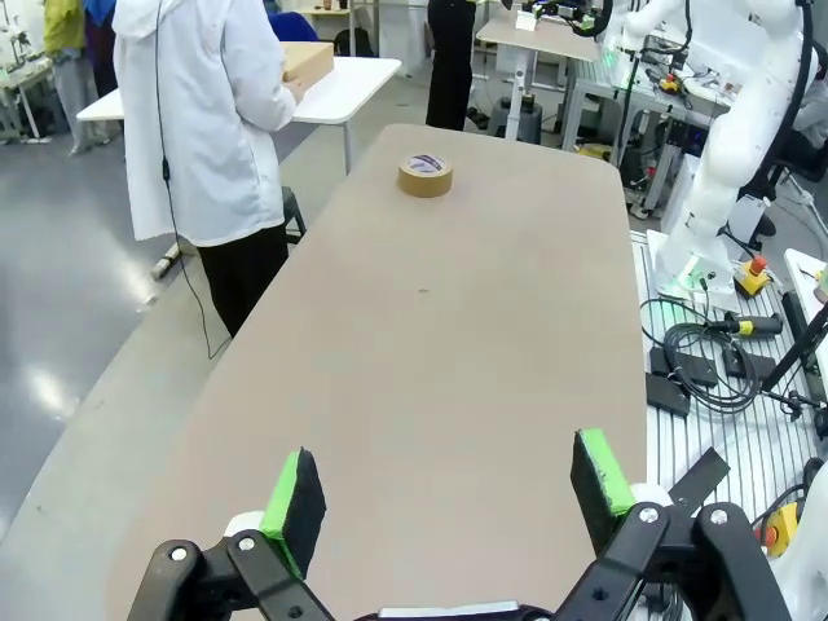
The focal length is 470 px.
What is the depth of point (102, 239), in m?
2.22
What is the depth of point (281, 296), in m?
0.71
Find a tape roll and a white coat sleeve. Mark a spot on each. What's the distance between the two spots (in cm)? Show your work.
Tape roll: pixel (423, 177), depth ≈ 88.3 cm
White coat sleeve: pixel (251, 48), depth ≈ 77.7 cm
Offset across the image ≈ 42.2 cm
Depth offset = 88.3 - 77.7 = 10.6 cm
Straight-line distance = √(offset across the image² + depth offset²) = √(42.2² + 10.6²) = 43.5 cm
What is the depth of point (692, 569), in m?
0.08
